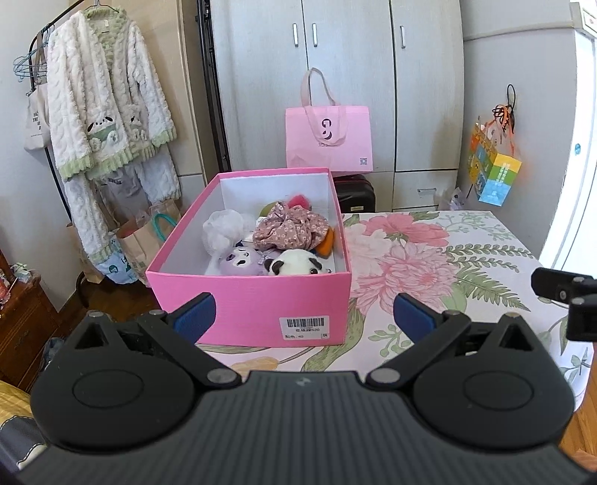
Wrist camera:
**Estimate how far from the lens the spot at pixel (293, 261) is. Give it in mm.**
Its depth is about 320 millimeters.

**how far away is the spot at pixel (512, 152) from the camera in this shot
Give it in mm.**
The camera is 725 millimeters from the spot at pixel (512, 152).

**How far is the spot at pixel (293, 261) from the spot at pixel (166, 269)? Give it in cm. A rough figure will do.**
Roughly 15 centimeters.

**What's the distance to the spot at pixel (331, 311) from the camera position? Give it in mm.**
I'd estimate 265 millimeters.

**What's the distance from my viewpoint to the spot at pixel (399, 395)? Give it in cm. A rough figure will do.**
5 centimeters or so.

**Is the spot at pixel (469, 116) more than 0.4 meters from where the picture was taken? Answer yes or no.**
Yes.

